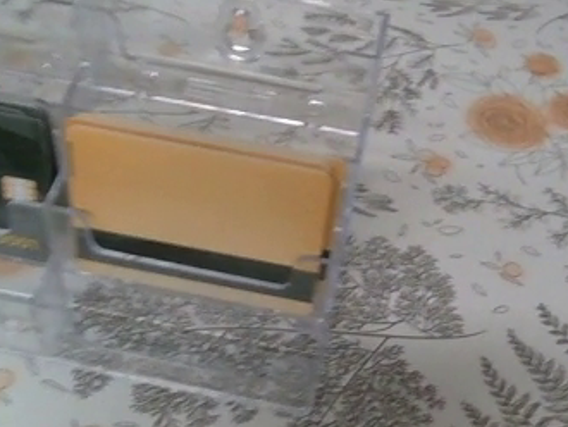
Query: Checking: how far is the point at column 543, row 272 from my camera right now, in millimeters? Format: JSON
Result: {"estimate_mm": 282}
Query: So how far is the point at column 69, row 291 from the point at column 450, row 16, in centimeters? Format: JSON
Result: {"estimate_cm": 26.7}
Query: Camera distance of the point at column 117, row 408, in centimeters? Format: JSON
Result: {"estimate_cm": 23.7}
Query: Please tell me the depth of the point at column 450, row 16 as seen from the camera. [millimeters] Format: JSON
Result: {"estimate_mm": 398}
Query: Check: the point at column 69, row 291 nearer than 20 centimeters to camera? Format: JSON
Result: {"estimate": false}
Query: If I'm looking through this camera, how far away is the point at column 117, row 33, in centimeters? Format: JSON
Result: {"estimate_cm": 37.4}
